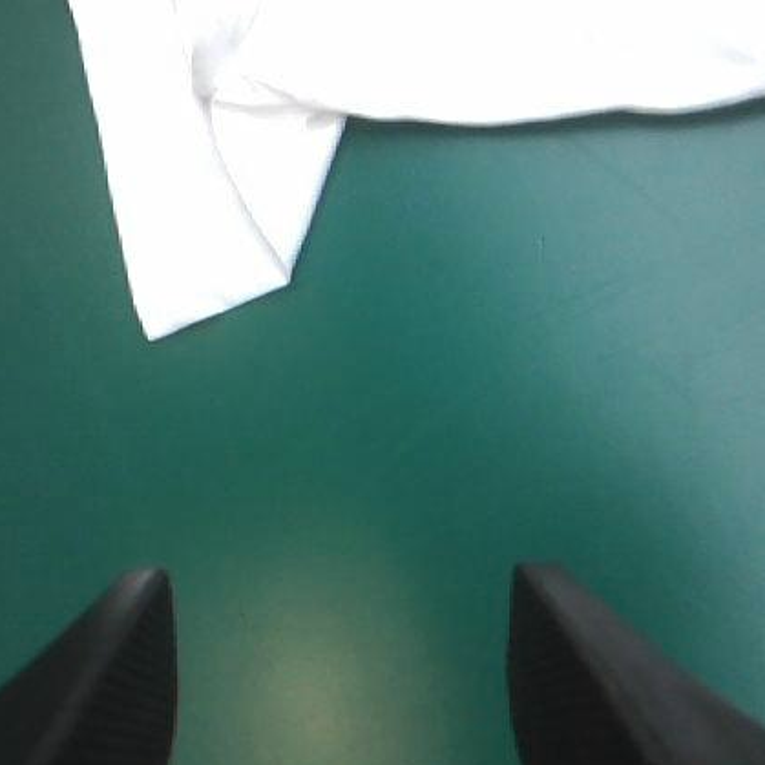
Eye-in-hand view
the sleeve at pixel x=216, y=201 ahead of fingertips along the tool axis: 11 inches
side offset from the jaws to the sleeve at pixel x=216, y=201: 2 inches to the left
